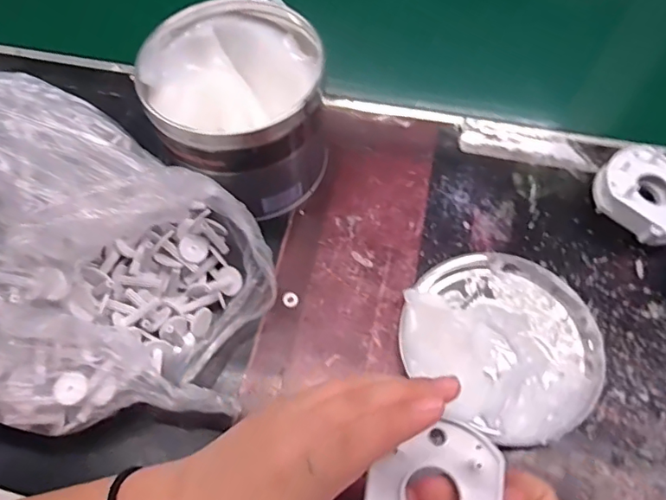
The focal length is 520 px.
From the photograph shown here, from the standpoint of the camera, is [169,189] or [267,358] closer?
[169,189]

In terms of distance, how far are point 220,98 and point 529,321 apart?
0.27m

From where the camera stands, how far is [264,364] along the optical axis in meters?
0.35

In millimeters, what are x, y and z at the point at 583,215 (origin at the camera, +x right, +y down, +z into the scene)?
(191, -26, 411)

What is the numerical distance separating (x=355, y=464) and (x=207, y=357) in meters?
0.17

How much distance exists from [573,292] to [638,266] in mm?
65

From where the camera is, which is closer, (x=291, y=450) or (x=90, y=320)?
(x=291, y=450)

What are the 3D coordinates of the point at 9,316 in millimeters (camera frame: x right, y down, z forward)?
(-188, 38, 289)

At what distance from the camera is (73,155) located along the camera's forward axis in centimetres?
30.2

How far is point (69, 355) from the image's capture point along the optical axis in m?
0.31

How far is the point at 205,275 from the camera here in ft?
1.21

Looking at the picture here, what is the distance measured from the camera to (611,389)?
34.8 centimetres

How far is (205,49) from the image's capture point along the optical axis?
1.284 feet

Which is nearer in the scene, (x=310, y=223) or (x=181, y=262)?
(x=181, y=262)

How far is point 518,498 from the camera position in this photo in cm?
23.0

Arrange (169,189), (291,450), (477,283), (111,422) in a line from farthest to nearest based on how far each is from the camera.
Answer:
(477,283) > (111,422) > (169,189) > (291,450)

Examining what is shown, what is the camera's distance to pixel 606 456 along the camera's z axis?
12.89 inches

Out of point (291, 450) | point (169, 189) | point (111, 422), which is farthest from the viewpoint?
point (111, 422)

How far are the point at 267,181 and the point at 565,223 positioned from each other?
228mm

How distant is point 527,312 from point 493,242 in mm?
58

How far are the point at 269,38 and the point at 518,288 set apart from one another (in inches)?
10.16

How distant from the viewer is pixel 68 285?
12.09 inches

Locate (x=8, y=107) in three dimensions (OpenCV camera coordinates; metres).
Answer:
(-0.209, -0.091, 0.323)
